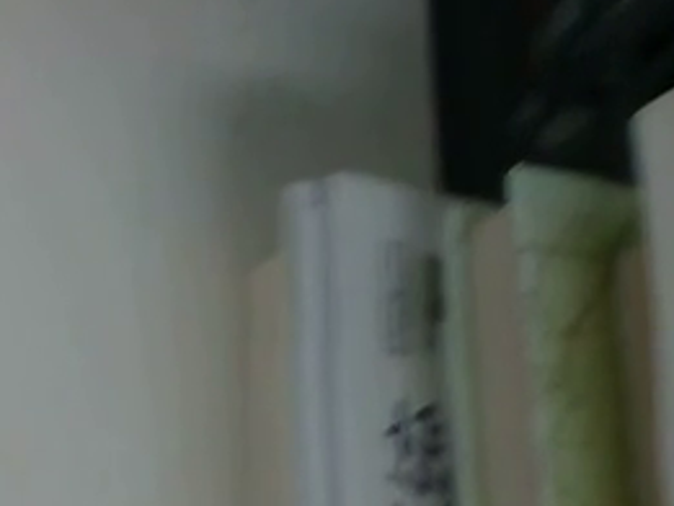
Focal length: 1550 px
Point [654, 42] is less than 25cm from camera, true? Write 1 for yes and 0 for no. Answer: 0
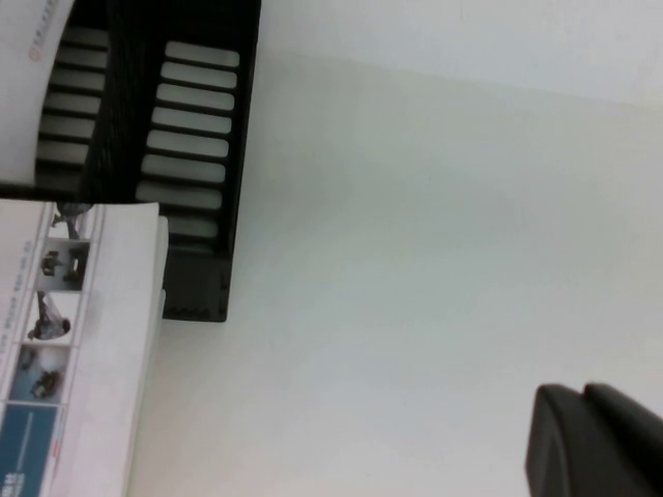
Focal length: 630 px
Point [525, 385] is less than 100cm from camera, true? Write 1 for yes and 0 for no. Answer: 1
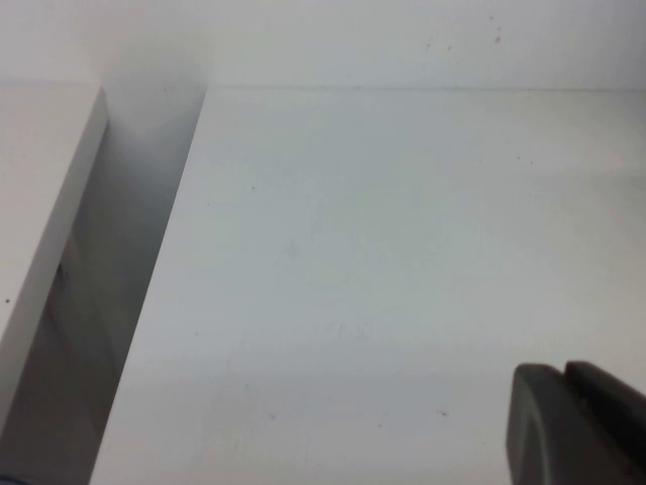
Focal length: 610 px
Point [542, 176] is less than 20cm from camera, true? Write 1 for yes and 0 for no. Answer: 0
